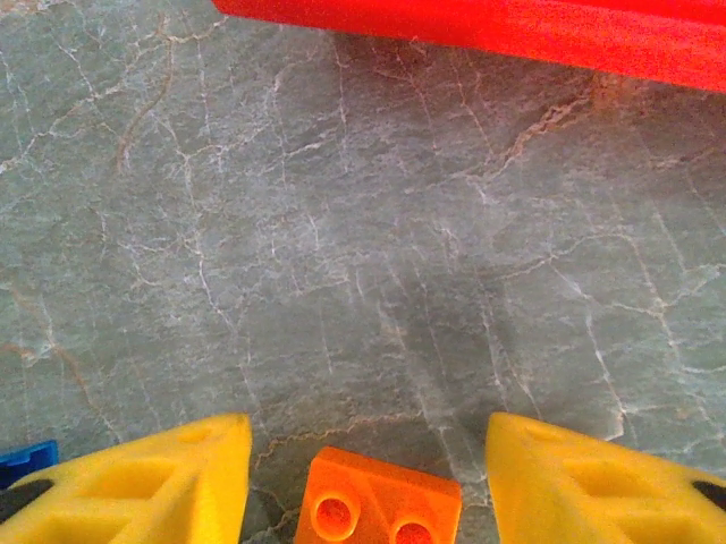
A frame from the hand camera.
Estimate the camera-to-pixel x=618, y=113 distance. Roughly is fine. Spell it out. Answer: Ninety-seven millimetres.
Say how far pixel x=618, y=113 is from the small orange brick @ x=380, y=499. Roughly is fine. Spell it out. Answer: Ninety-six millimetres.
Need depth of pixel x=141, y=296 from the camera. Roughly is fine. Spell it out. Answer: One hundred thirteen millimetres.
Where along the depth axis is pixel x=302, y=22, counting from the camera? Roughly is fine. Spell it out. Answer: Eighty-five millimetres.
